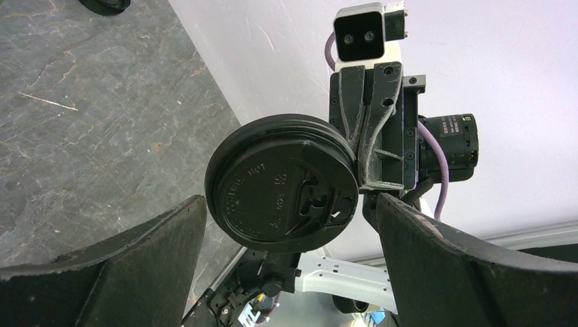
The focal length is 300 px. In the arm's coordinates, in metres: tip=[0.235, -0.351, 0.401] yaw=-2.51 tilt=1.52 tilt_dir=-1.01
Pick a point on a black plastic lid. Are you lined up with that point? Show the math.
Black plastic lid: pixel (281, 184)
Spot straight below the gripper: (253, 214)
Offset right in the image: about -0.002 m
Offset up in the image: about 0.010 m
Image right, in the arm's axes = (cos(yaw), sin(yaw)) = (cos(-2.51), sin(-2.51)) = (-0.807, -0.590)
Image up, in the arm's axes = (-sin(yaw), cos(yaw)) = (0.590, -0.807)
Move = offset right * image right + offset up * image up = -0.002 * (-0.807, -0.590) + 0.010 * (0.590, -0.807) = (0.008, -0.007) m
Target = tip + move = (0.235, -0.351) + (0.008, -0.007) = (0.243, -0.358) m
Length of the move = sqrt(0.008^2 + (-0.007)^2) = 0.011 m
Lined up (within 0.02 m)? 0.011 < 0.02, so yes
